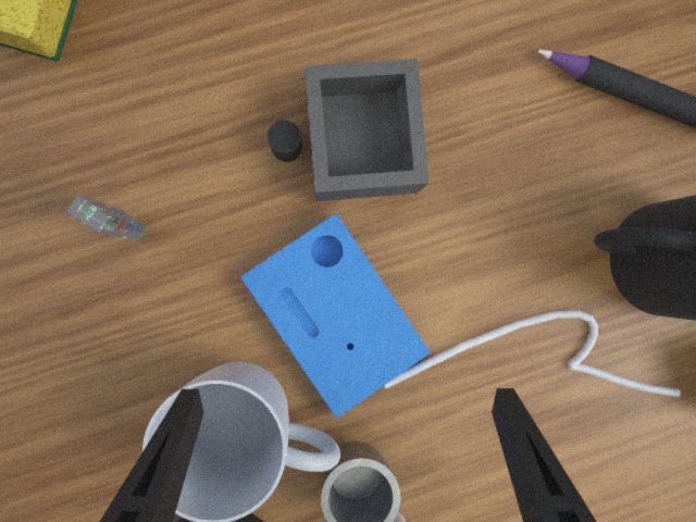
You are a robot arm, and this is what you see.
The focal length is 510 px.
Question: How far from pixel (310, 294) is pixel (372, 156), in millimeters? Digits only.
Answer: 104

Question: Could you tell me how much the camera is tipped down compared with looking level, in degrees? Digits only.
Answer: 86

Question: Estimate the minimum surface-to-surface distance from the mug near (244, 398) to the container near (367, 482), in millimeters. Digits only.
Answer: 5

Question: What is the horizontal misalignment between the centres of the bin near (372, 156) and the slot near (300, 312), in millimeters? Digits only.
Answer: 125

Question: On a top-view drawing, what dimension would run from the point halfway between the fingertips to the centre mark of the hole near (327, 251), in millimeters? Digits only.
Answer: 45

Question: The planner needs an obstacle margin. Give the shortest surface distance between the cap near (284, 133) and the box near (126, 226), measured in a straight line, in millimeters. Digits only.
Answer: 99

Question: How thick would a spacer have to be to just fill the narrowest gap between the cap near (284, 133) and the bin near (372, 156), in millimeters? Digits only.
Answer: 6

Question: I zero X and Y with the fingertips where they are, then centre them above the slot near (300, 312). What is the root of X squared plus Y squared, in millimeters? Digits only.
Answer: 19

